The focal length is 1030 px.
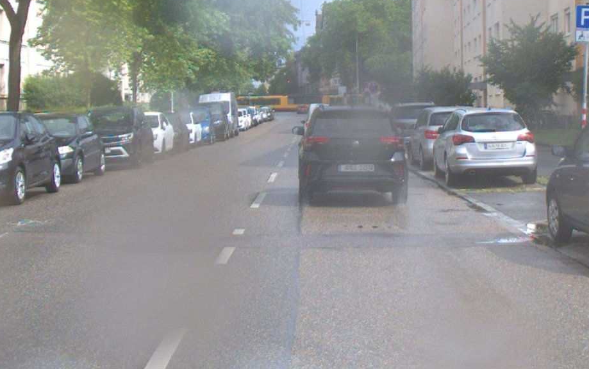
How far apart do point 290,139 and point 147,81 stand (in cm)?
4791

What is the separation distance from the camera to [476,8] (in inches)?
2839

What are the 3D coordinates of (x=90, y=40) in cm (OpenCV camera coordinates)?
(-864, -584, 4425)

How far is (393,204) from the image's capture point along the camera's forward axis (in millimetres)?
16421

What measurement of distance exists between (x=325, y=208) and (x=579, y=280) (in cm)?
716

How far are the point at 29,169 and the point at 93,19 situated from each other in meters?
27.9

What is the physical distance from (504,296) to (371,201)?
891 cm

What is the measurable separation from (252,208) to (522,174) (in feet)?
23.0

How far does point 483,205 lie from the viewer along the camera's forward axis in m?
16.4

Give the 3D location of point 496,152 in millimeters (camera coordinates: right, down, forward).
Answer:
(3873, -579, 19674)

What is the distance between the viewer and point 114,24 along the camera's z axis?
45887 millimetres

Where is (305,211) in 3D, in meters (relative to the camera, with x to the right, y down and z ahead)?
(0.17, 0.39, 15.59)

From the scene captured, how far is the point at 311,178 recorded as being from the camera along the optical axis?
16.0 metres

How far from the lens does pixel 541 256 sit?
1045cm

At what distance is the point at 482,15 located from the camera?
2719 inches

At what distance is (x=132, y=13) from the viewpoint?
45.5 metres

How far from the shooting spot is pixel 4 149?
16.7 m

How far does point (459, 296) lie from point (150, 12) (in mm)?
30384
